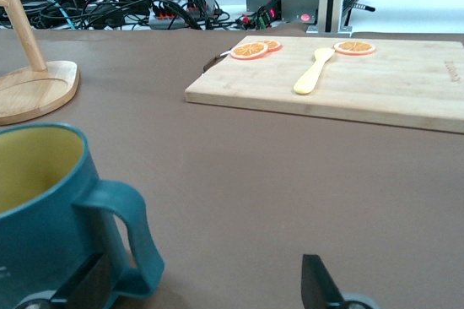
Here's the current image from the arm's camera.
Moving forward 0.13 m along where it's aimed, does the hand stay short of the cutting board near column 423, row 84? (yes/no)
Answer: Yes
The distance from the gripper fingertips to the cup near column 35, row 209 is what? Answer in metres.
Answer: 0.084 m
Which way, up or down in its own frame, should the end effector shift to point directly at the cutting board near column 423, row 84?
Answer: Up
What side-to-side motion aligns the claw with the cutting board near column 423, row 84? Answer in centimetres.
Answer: 23.3 cm to the right
